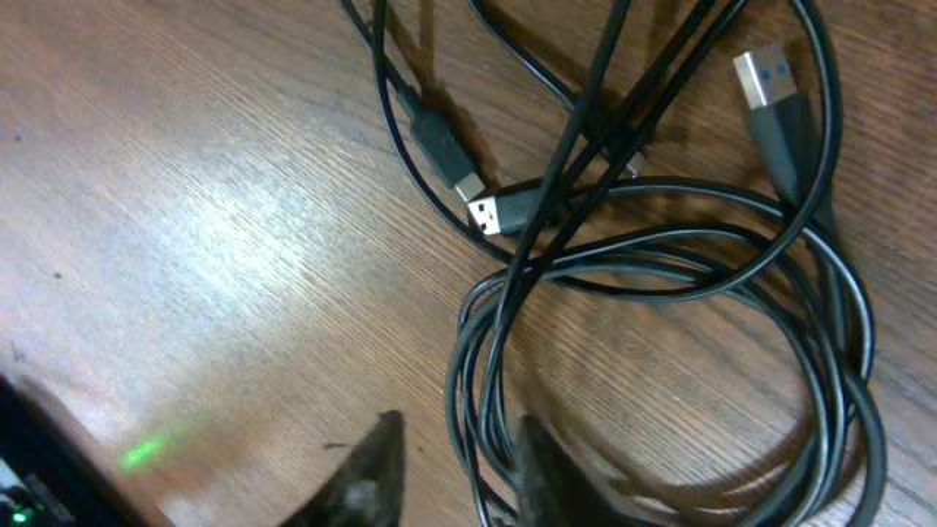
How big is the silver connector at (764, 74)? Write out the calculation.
Real size ~ 1.3 cm
Edges: (755, 50), (775, 102)
Apparent size = sqrt((775 - 755)**2 + (102 - 50)**2) = 56 px
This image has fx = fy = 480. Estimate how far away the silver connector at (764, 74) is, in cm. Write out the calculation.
Distance = focal length * real size / apparent size = 480 * 1.3 / 56 = 11.1 cm
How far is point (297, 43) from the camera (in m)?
0.174
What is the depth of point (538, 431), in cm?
8.3
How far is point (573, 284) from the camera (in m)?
0.144
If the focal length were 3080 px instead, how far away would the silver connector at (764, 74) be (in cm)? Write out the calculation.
Distance = focal length * real size / apparent size = 3080 * 1.3 / 56 = 71.5 cm
